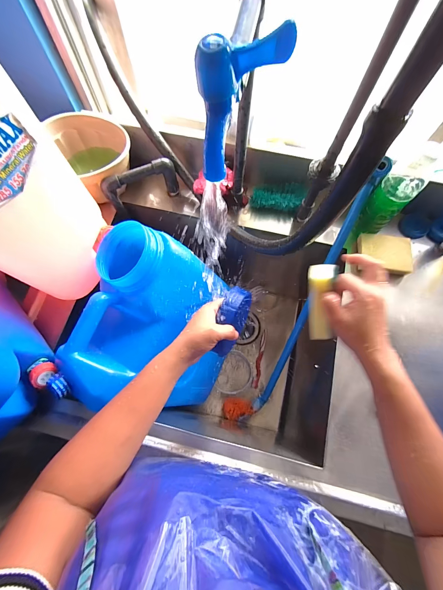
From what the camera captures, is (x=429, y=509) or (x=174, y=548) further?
(x=429, y=509)

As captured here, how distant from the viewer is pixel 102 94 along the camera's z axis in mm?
623

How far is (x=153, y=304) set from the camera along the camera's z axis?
44.9 cm

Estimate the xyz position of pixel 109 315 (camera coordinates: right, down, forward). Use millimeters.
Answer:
(-201, 37, 476)

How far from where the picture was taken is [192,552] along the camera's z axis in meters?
0.182

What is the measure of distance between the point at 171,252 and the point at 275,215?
0.939 ft

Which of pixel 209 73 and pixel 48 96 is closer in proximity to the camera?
pixel 209 73

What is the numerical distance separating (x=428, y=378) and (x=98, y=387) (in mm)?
587

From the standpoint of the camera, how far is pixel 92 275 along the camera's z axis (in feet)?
1.626

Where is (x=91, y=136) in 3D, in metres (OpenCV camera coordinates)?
(-0.283, -0.347, 0.576)

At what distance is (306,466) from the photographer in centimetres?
44.7

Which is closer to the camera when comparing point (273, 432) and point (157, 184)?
point (157, 184)

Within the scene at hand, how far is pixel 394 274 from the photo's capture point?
56.4 cm

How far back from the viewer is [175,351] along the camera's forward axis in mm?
364

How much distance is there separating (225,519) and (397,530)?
1.221ft

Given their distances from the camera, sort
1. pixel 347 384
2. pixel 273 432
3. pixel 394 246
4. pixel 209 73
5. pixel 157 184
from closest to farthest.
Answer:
1. pixel 209 73
2. pixel 347 384
3. pixel 394 246
4. pixel 157 184
5. pixel 273 432

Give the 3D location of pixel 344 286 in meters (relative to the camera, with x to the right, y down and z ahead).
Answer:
(0.166, -0.012, 0.357)

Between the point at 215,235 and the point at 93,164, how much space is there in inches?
20.12

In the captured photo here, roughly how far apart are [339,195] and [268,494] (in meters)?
0.289

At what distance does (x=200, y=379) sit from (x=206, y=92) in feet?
1.832

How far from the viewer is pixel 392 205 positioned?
1.579 feet

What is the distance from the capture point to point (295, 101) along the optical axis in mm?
584

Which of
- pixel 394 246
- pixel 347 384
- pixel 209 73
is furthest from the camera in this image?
pixel 394 246
